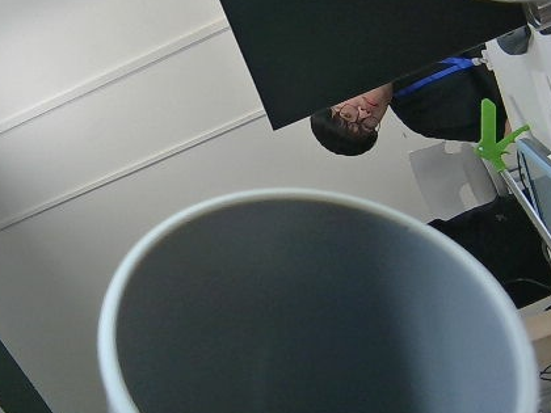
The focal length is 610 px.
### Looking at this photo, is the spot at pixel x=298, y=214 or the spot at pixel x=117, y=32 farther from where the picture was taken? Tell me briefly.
Probably the spot at pixel x=117, y=32.

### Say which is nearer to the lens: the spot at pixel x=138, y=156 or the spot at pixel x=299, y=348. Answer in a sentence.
The spot at pixel x=299, y=348 sits closer.

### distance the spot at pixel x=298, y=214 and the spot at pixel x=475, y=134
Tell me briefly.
~1.67 metres

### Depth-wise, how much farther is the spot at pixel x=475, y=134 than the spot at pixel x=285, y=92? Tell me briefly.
About 0.99 metres further away.

